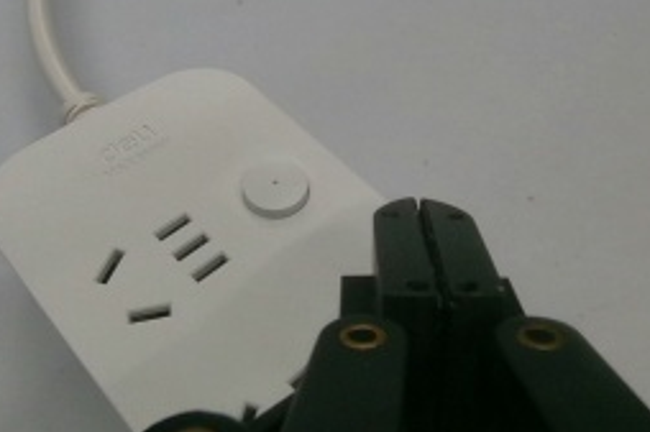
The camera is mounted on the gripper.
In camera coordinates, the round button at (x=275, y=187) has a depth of 12 cm.
